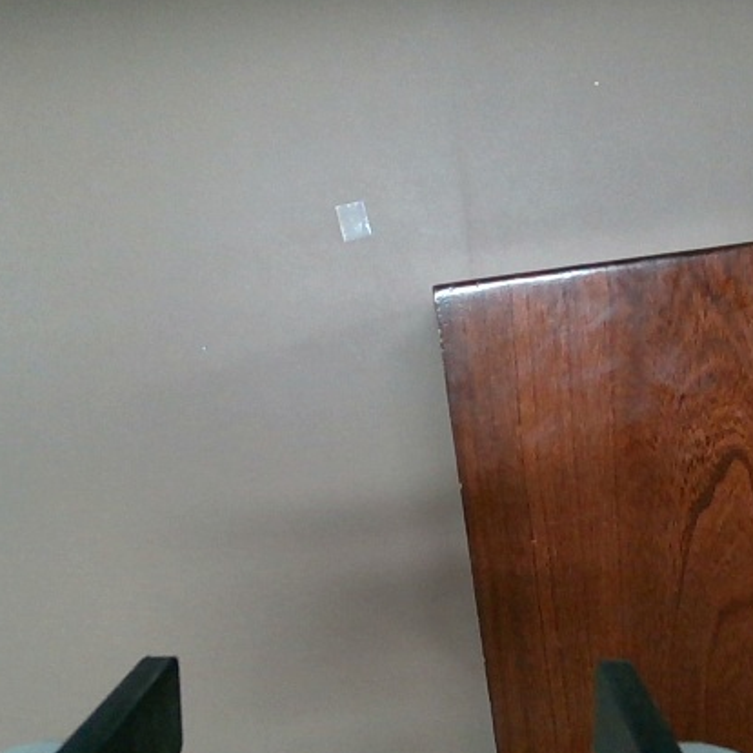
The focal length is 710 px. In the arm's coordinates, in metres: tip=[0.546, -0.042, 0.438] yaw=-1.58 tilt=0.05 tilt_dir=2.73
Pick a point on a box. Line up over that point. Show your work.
Box: at (681, 510)
Going straight down, the gripper lands at: (431, 413)
Offset right in the image ≈ 0.146 m
Offset up in the image ≈ -0.030 m
Image right, in the arm's axes = (cos(yaw), sin(yaw)) = (cos(-1.58), sin(-1.58)) = (-0.009, -1.000)
Image up, in the arm's axes = (-sin(yaw), cos(yaw)) = (1.000, -0.009)
Move = offset right × image right + offset up × image up = 0.146 × (-0.009, -1.000) + (-0.030) × (1.000, -0.009) = (-0.031, -0.146) m
Target = tip + move = (0.546, -0.042) + (-0.031, -0.146) = (0.515, -0.188) m
Length of the move = √((-0.031)² + (-0.146)²) = 0.149 m
Lined up to begin with (within 0.02 m)? 0.149 ≥ 0.02, so no
